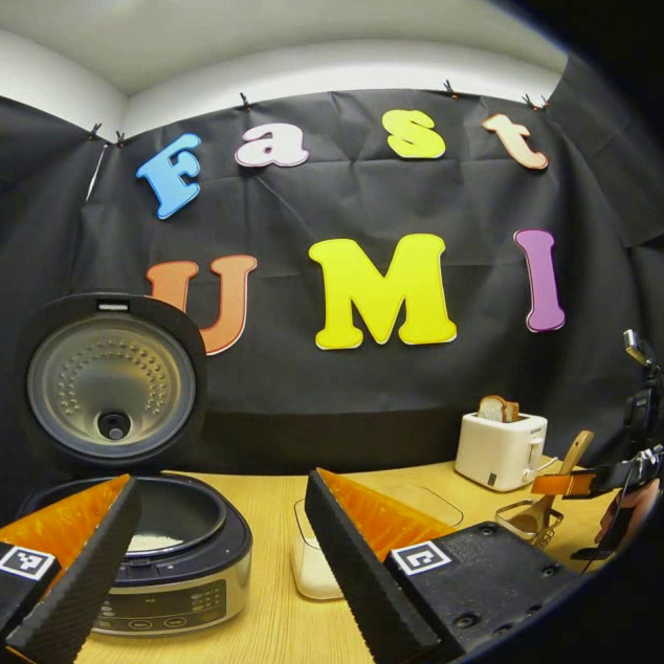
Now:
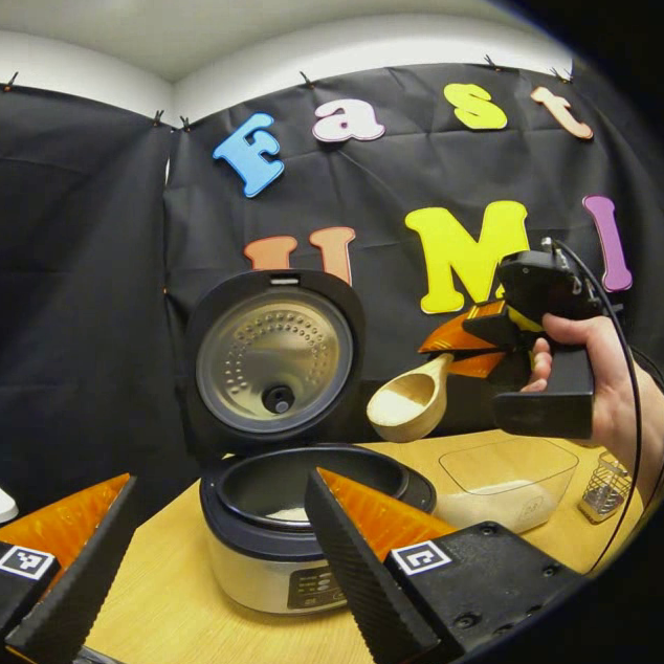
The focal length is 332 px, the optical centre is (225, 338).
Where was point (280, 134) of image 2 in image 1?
[204, 156]
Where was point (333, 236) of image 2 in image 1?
[235, 264]
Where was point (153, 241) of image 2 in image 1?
[63, 255]
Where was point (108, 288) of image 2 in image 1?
[11, 299]
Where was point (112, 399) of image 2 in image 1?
[4, 411]
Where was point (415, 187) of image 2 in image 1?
[326, 217]
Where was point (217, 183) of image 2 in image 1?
[134, 203]
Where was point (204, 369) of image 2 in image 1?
[36, 388]
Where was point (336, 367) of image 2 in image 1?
[177, 398]
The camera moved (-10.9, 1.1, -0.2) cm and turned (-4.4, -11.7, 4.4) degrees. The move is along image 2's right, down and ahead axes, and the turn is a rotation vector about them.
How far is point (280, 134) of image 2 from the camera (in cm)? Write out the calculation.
Same point in image 1: (204, 156)
Lens distortion: too large to triangulate
Estimated depth ≈ 84.1 cm
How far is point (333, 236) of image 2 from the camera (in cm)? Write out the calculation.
Same point in image 1: (235, 264)
Lens distortion: too large to triangulate
Estimated depth ≈ 78.7 cm
